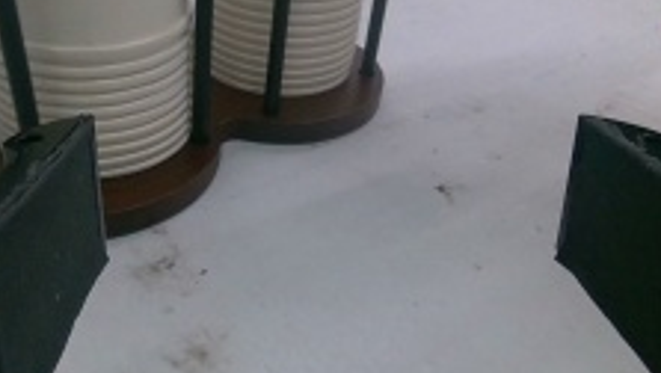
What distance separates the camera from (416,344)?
0.202 m

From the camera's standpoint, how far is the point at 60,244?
3.28 inches

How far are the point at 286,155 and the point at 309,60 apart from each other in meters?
0.044

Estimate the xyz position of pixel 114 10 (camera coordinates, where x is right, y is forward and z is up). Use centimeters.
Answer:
(-7.0, 19.8, 5.7)

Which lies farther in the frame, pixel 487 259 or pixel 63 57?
pixel 487 259

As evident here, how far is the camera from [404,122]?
306mm

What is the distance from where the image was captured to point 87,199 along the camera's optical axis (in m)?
0.093

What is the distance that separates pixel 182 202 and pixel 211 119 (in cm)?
4.6

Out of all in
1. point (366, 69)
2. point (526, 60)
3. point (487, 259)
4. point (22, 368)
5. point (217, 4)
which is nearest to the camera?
point (22, 368)

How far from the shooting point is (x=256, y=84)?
0.925 ft

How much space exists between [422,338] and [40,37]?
0.153 metres

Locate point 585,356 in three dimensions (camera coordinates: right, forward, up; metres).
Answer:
(0.078, 0.209, -0.052)

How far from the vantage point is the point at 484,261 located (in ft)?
0.778

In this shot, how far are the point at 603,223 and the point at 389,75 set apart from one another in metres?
0.254

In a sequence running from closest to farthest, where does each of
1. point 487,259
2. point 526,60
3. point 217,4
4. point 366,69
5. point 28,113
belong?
point 28,113, point 487,259, point 217,4, point 366,69, point 526,60

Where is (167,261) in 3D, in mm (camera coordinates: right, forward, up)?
(-55, 214, -25)

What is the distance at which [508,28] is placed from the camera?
16.63 inches

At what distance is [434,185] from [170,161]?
0.354 ft

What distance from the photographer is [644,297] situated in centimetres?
8.9

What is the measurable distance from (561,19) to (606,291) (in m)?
0.392

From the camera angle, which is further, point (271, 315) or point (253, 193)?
point (253, 193)

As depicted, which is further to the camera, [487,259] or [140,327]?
[487,259]

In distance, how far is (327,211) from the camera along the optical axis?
24.6cm
